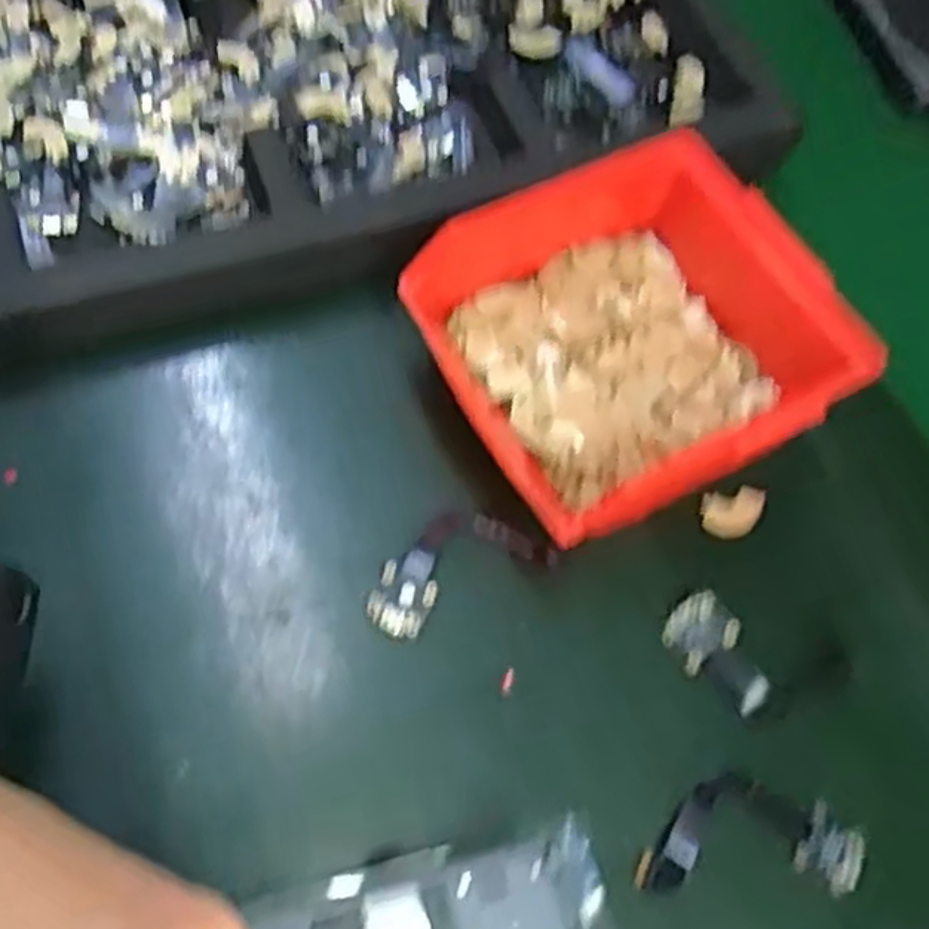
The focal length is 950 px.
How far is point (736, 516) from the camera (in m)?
0.369
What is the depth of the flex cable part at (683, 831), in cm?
31.7
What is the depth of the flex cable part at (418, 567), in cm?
35.6
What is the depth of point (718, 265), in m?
0.336
